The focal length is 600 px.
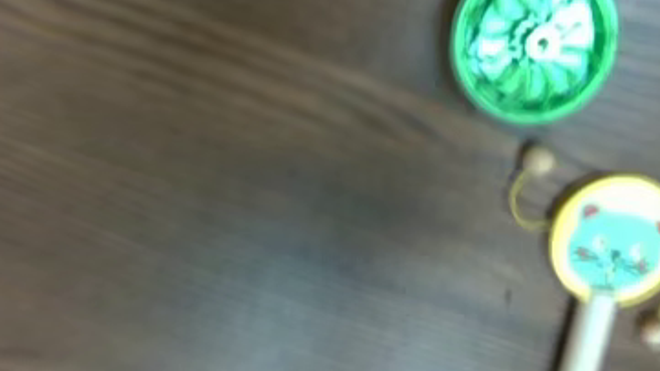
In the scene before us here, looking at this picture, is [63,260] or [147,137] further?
[63,260]

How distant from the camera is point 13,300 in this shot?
261mm

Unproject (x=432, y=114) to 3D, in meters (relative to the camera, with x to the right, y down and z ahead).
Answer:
(0.037, -0.025, 0.213)

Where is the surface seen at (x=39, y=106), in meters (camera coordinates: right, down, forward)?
(-0.104, -0.028, 0.233)

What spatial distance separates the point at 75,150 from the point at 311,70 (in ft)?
0.31

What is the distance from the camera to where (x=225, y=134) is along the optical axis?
0.23 metres

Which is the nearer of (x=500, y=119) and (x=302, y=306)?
(x=500, y=119)

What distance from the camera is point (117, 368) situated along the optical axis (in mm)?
265

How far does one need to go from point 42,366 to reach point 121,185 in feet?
0.32

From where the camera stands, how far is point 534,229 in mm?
221

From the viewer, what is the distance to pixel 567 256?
0.695ft

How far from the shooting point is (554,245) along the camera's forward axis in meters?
0.21

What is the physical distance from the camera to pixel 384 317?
0.790 ft

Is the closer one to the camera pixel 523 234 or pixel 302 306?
pixel 523 234

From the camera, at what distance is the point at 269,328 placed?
0.818ft

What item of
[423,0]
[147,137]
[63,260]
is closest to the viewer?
[423,0]

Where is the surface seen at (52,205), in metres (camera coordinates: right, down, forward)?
(-0.106, 0.008, 0.245)

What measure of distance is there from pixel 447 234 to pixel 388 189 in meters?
0.03

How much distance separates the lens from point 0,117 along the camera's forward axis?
0.24 m

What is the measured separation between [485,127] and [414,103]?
0.089 ft

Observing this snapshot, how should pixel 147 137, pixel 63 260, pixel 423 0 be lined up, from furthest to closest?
pixel 63 260, pixel 147 137, pixel 423 0

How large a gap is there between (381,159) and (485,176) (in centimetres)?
3.9

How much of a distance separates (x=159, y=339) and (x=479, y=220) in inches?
5.64
